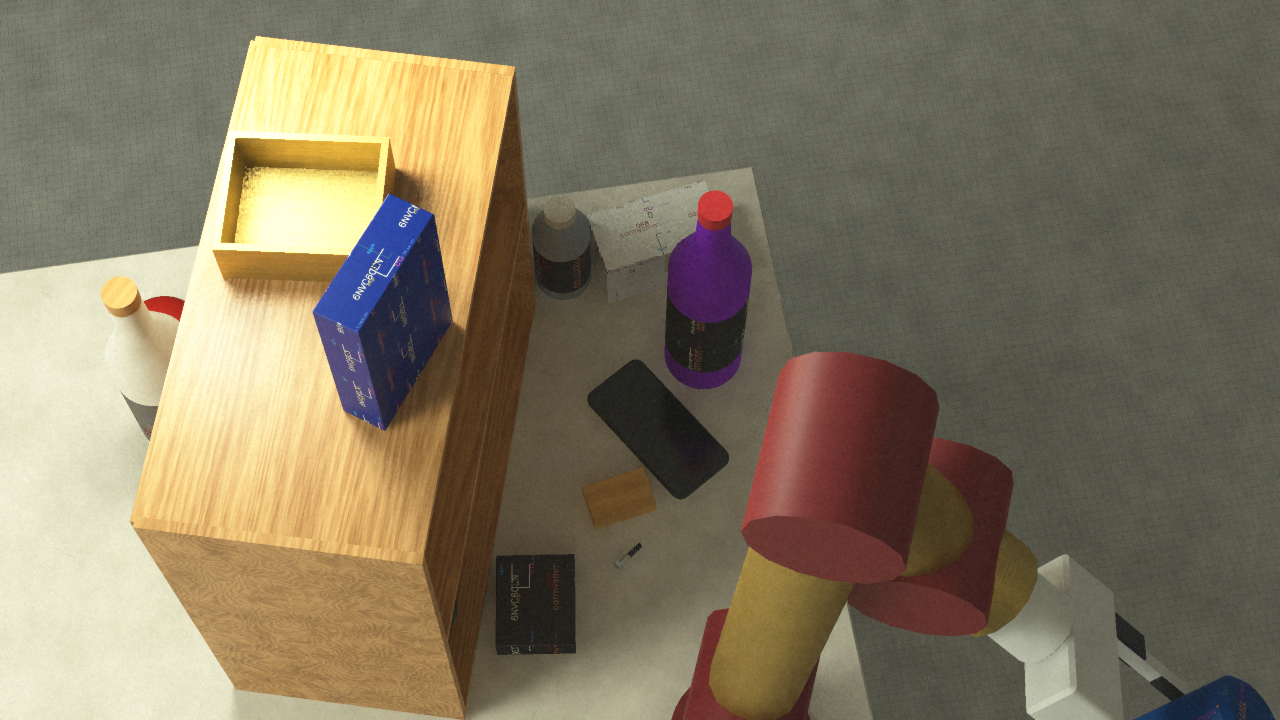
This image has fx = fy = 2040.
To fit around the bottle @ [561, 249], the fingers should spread 0.05 m.
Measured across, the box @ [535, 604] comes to 0.07 m.
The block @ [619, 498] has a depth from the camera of 1.93 m.
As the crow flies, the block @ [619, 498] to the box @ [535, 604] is 0.13 m.
